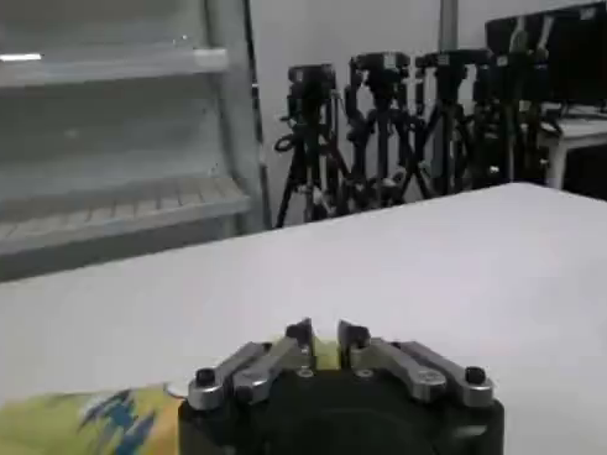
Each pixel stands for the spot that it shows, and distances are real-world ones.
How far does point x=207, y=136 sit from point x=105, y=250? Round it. 0.5 metres.
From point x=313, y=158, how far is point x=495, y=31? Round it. 1.2 metres.
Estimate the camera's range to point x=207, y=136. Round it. 1.4 metres.
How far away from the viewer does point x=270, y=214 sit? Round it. 1.1 metres.
